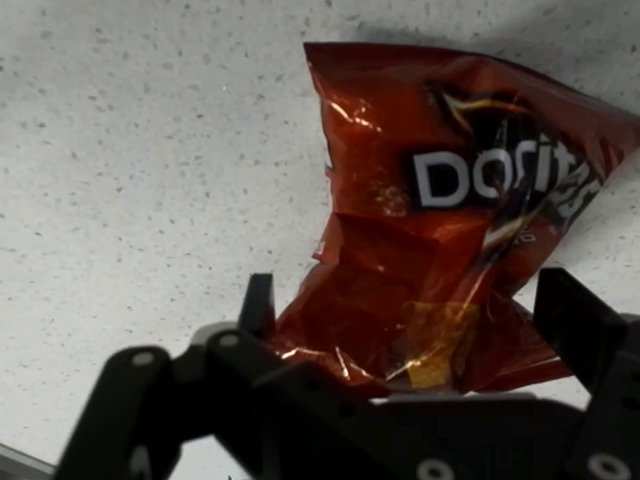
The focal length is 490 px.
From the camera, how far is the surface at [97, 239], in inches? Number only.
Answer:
9.0
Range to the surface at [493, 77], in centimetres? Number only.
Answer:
15.9
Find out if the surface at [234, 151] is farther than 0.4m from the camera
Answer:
no
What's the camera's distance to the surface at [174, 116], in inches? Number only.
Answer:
7.4
